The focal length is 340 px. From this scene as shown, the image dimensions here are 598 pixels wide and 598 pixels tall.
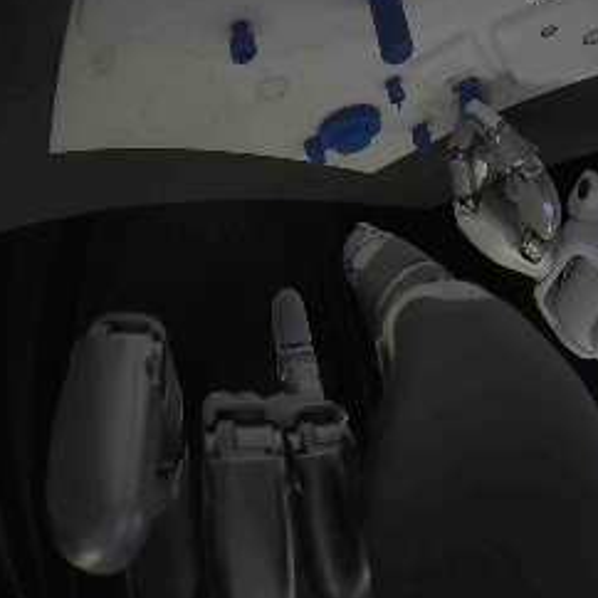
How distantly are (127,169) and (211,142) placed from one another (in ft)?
0.248

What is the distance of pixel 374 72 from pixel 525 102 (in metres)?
0.219

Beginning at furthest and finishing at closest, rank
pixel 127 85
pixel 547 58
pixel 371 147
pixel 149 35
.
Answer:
pixel 371 147, pixel 547 58, pixel 127 85, pixel 149 35

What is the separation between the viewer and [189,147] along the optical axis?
272mm

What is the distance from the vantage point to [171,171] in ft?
1.021

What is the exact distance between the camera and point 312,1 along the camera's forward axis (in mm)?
148

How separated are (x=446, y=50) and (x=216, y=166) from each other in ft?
0.752

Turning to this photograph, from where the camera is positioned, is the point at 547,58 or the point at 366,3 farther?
the point at 547,58

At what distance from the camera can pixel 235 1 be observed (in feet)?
0.451

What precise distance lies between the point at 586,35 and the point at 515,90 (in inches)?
4.13

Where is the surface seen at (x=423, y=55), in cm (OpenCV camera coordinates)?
(8.8, -15.5, 22.4)

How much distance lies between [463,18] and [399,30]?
9.7 cm

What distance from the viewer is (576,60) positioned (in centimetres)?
21.3

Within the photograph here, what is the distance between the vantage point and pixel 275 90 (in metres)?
0.236

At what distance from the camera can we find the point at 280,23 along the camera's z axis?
0.159 m

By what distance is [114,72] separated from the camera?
16.6 cm

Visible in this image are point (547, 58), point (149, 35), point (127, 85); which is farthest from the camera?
point (547, 58)

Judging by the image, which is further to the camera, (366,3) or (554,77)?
(554,77)

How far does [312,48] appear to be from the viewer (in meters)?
0.186

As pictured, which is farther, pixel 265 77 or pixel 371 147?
pixel 371 147

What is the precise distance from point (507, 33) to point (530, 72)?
3.23 inches

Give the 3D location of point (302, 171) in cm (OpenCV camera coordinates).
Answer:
(0.2, -13.0, 41.8)

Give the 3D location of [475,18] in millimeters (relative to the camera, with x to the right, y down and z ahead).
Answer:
(112, -164, 184)
